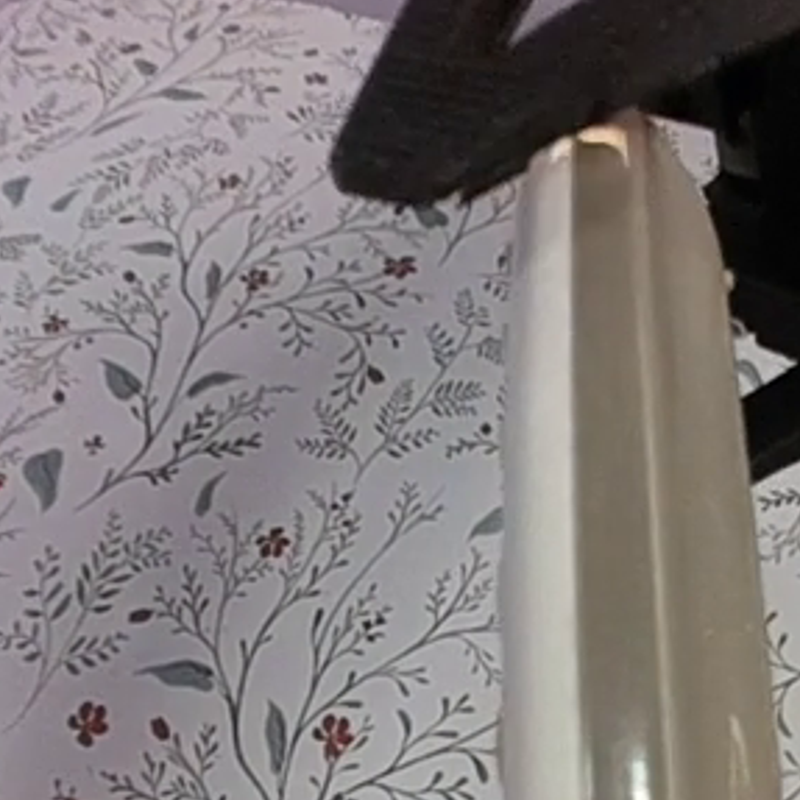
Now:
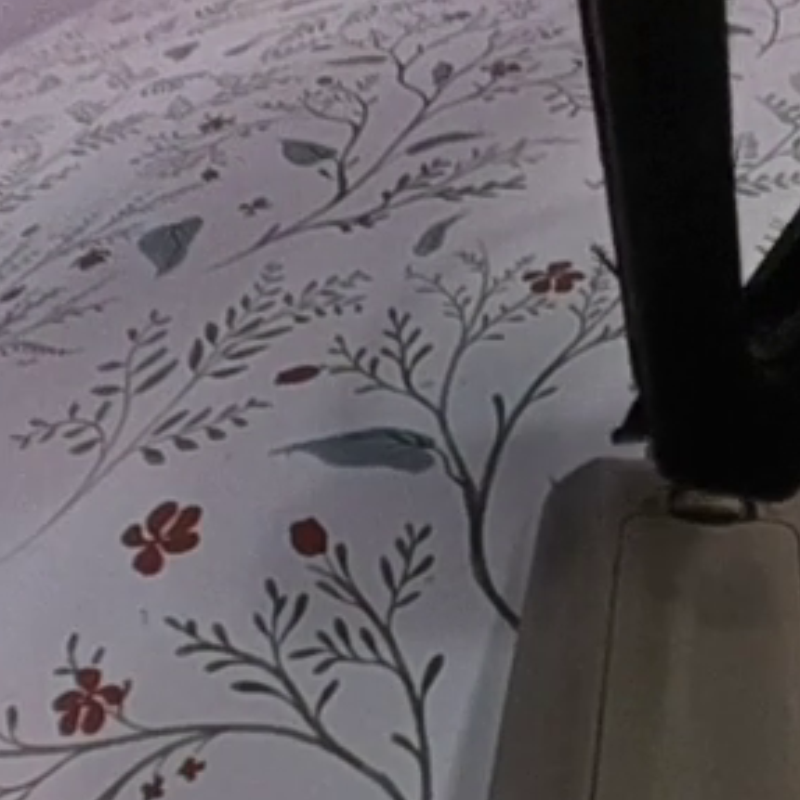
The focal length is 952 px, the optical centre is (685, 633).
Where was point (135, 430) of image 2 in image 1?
[58, 648]
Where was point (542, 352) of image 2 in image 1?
[265, 606]
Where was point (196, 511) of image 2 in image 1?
[103, 709]
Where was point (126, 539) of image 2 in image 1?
[70, 724]
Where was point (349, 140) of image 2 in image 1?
[150, 371]
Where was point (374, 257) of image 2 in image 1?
[172, 513]
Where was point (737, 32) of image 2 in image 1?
[435, 222]
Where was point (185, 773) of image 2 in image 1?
out of view
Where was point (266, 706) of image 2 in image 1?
out of view
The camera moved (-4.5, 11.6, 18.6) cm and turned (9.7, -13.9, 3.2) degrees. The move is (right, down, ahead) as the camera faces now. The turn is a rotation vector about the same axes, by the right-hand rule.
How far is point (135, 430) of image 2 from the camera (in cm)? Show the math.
Match in image 1: (58, 648)
Lens distortion: too large to triangulate
Depth ≈ 17.0 cm
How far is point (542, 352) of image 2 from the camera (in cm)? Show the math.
Match in image 1: (265, 606)
Lens distortion: too large to triangulate
Depth ≈ 18.7 cm
